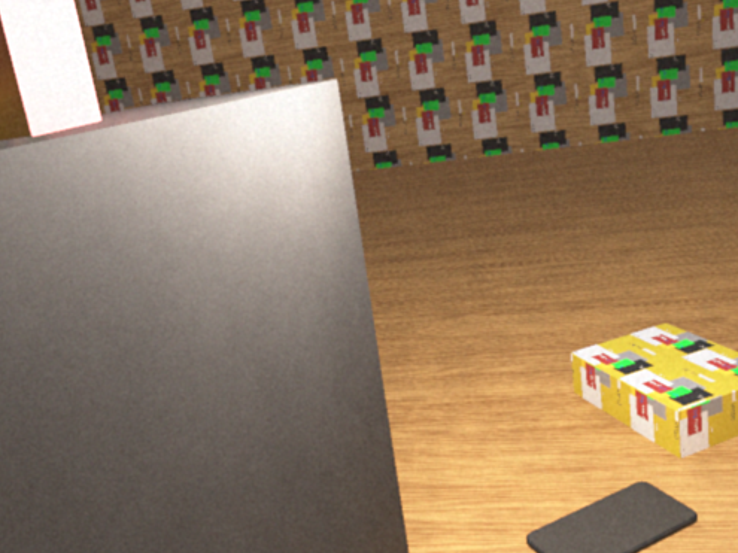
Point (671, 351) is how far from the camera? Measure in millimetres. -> roughly 956 mm
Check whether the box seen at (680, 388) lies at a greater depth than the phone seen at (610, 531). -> yep
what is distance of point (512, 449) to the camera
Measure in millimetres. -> roughly 902 mm
